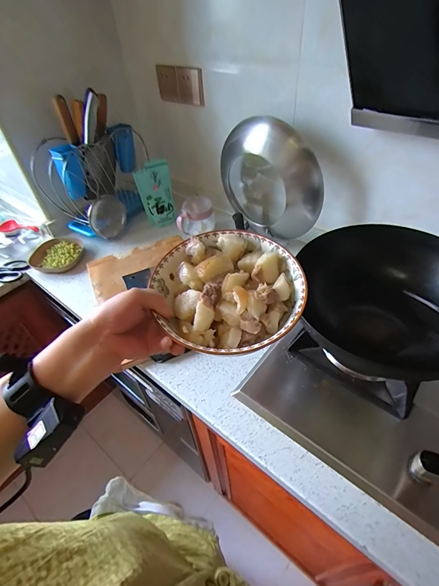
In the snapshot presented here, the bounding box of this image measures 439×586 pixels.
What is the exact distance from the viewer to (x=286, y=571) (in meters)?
1.004

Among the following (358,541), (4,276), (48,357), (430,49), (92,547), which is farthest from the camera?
(4,276)

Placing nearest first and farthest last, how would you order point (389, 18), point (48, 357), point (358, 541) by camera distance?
point (48, 357)
point (358, 541)
point (389, 18)

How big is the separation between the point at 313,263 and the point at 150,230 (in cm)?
62.5

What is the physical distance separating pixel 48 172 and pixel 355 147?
31.44 inches

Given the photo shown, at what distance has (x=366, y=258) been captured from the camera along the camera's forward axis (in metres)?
0.614

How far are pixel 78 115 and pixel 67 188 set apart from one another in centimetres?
19.1

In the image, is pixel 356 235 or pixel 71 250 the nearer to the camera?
pixel 356 235

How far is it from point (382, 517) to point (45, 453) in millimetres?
460

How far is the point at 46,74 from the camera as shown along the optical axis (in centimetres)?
84.4

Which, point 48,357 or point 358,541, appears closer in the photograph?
point 48,357

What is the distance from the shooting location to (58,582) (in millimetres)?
195

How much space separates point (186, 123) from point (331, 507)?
103.0 centimetres

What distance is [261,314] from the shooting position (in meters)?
0.342

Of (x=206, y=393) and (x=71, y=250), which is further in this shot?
(x=71, y=250)

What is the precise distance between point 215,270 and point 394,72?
68.8 centimetres

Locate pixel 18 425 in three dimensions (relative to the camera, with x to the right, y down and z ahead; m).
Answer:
(-0.207, 0.137, 0.322)

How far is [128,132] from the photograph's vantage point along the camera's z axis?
0.911 m

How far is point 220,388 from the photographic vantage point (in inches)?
23.75

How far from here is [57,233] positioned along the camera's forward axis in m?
1.033

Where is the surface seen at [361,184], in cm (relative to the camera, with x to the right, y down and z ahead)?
(32.9, -25.0, 72.6)

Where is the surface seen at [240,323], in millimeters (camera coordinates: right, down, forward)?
(23, 33, 339)

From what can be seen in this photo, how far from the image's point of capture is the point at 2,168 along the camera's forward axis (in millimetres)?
1114
